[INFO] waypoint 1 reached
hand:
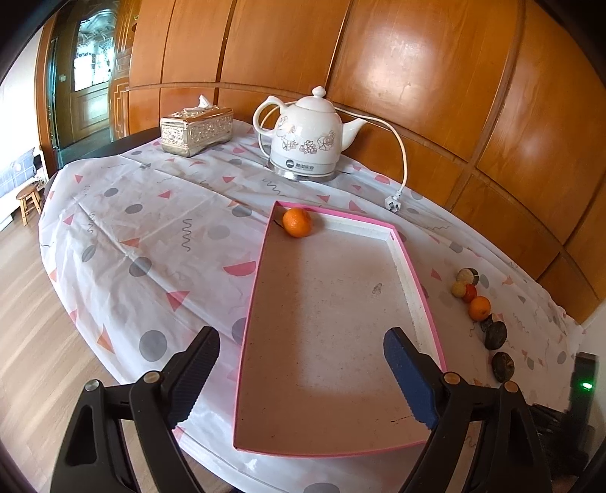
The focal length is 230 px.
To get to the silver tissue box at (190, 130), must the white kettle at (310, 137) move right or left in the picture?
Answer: left
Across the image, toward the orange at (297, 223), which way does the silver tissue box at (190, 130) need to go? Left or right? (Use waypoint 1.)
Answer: right
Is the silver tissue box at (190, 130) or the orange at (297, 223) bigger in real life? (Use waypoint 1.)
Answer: the silver tissue box
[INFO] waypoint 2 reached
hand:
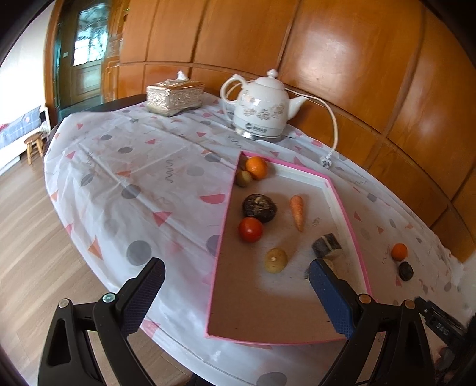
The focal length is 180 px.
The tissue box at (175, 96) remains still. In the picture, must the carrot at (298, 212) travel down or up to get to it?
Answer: up
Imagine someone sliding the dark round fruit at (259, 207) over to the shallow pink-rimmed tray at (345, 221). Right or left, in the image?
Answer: right
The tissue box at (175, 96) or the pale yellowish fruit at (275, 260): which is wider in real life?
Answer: the tissue box
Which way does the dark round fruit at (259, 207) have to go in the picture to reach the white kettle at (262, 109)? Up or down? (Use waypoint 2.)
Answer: up
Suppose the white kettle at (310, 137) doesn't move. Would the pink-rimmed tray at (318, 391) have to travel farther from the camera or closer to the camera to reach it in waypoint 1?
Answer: farther
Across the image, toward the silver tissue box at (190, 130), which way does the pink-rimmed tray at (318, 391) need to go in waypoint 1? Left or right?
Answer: left
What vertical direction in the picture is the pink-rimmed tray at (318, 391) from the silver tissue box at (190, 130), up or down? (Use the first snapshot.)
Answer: down
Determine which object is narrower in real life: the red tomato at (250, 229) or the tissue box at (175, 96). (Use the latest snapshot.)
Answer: the red tomato
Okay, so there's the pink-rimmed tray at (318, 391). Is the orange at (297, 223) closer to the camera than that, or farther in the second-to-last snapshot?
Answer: farther
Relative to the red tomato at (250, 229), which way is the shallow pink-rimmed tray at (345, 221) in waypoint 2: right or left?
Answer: right
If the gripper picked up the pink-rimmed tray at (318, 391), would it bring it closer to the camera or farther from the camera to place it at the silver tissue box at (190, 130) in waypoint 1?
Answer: farther
